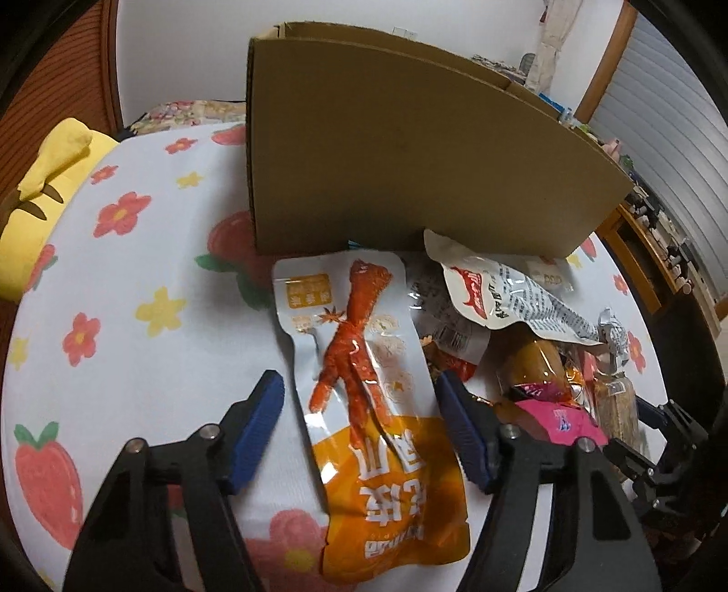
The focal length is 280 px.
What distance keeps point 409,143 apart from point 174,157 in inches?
9.11

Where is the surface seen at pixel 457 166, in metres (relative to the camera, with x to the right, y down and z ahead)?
(0.048, -0.069, 0.125)

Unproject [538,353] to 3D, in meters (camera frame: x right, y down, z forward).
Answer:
(0.093, 0.027, 0.125)

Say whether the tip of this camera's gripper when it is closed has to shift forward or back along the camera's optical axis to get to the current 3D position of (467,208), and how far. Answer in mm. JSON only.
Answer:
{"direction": "forward", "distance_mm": 25}

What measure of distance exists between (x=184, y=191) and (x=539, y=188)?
0.26 m

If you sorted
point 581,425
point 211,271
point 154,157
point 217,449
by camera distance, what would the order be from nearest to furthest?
point 217,449 < point 581,425 < point 211,271 < point 154,157

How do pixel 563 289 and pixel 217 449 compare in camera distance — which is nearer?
pixel 217 449

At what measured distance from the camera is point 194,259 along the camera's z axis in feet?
0.49

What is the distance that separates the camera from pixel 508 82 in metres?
0.25

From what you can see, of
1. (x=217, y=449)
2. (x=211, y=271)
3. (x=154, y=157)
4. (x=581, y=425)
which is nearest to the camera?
(x=217, y=449)

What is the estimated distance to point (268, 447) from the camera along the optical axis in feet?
0.35

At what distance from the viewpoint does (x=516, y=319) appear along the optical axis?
0.13 m

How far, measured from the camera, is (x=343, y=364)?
0.12 m

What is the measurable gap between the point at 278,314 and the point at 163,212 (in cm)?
13.3

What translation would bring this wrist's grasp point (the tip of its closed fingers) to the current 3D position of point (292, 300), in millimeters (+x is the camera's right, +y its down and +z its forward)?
(-34, -36, 4)

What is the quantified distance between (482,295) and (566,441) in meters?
0.08

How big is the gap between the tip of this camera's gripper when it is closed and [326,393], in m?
0.02

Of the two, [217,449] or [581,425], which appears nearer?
[217,449]

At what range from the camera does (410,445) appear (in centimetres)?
10.4

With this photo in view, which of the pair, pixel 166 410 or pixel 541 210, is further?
pixel 541 210

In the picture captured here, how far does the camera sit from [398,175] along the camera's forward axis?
126 mm

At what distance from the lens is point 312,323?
0.433 ft

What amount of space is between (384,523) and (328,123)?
6.41 inches

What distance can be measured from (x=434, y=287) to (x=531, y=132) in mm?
103

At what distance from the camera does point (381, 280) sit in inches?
5.70

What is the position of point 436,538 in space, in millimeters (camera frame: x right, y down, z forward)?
(31, 98, 82)

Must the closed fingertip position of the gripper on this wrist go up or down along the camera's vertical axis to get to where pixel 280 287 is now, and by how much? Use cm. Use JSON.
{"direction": "up", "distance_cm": 4.2}
